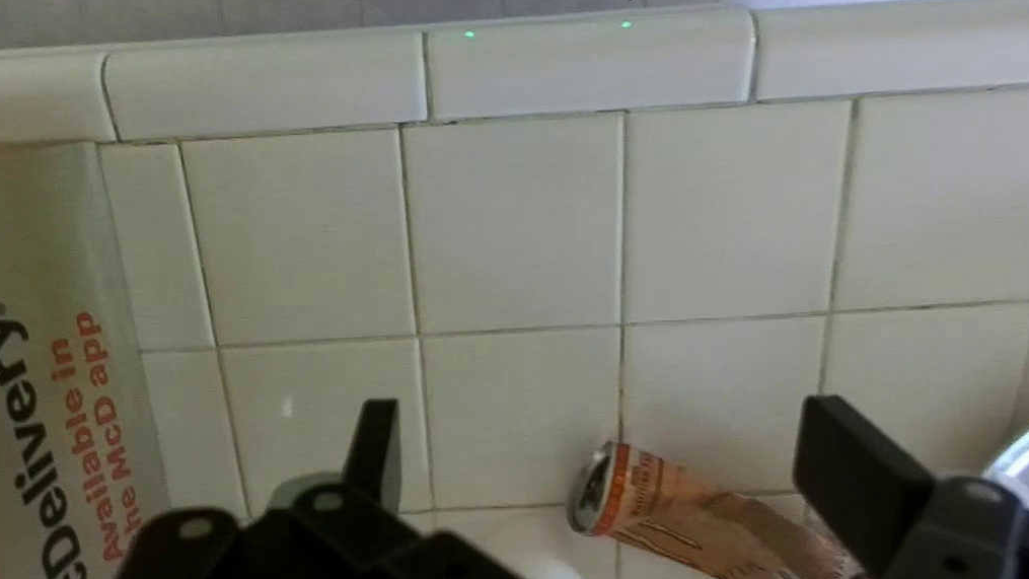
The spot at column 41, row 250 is 6.0 cm above the counter.
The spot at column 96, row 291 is 2.7 cm above the counter.
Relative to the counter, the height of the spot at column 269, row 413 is 0.0 cm.
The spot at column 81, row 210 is 2.4 cm above the counter.
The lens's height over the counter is 38.1 cm.
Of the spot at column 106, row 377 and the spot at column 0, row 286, the spot at column 0, row 286 is higher.
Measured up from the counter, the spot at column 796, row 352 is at 0.0 cm.
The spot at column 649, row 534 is 2.1 cm above the counter.
